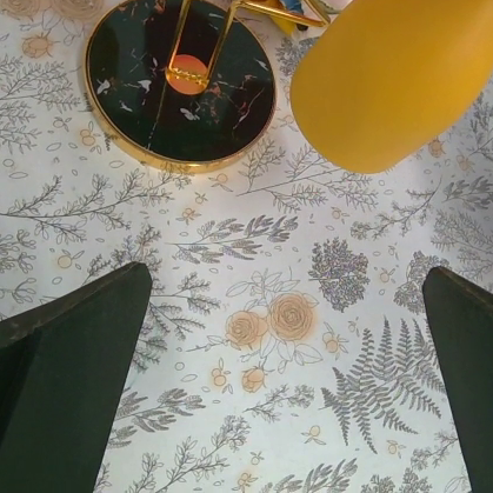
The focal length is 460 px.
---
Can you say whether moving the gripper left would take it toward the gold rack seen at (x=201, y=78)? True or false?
True

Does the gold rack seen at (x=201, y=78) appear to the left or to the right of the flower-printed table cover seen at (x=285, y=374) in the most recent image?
left

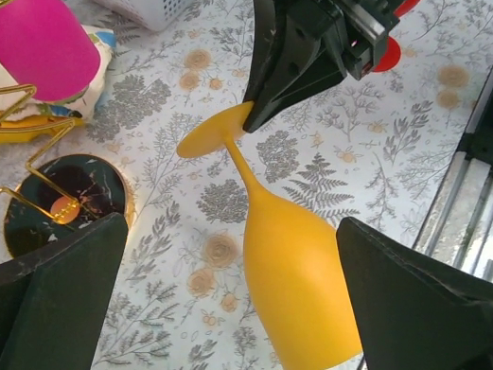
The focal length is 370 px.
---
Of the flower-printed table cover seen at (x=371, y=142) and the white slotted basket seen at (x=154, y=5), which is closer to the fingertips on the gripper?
flower-printed table cover

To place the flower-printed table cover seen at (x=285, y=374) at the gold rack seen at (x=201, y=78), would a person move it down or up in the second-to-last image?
up

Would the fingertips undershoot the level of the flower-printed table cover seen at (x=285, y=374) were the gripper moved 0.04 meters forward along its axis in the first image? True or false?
True

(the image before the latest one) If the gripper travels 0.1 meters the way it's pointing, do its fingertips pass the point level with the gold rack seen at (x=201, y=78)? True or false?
False

